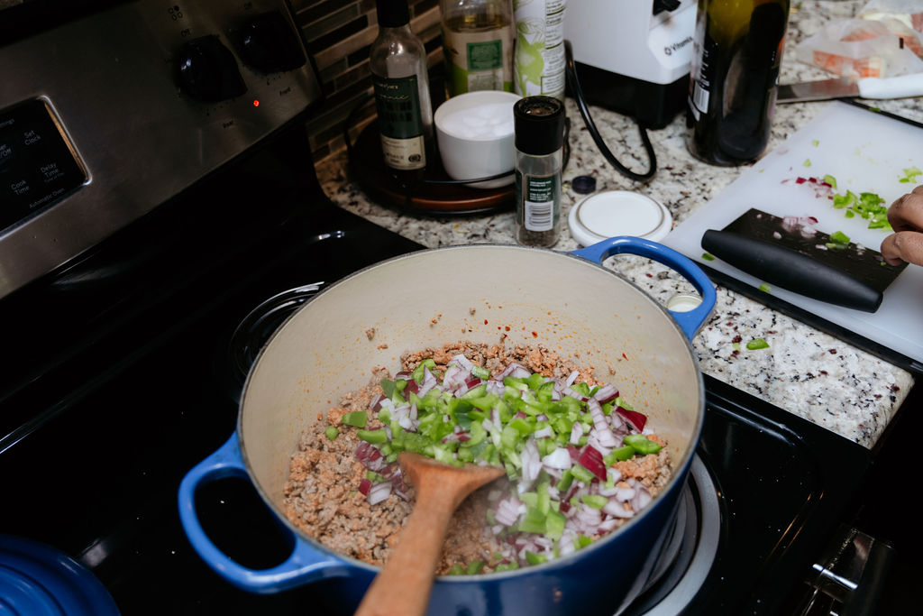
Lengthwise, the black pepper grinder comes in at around 15 centimetres.
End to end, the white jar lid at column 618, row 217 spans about 11 centimetres.
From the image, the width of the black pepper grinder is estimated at 4 centimetres.
